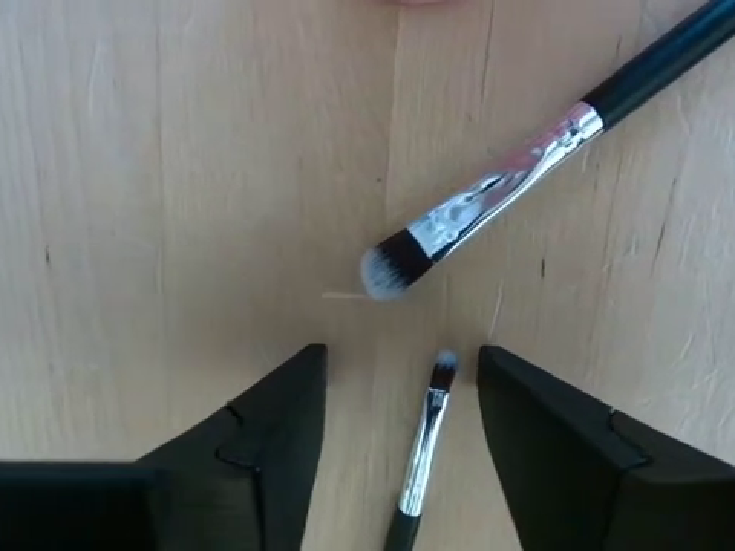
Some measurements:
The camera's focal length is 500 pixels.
How much do the fingers need to go left or right to get in line with the dark handle at pixel (631, 97)? Use cm. right 4
distance gripper fingertips→the thin brush at pixel (397, 262)? Use cm. 3
What vertical jog, in the gripper's frame, puts the fingertips in line with the dark handle at pixel (631, 97)? Use cm. up 6
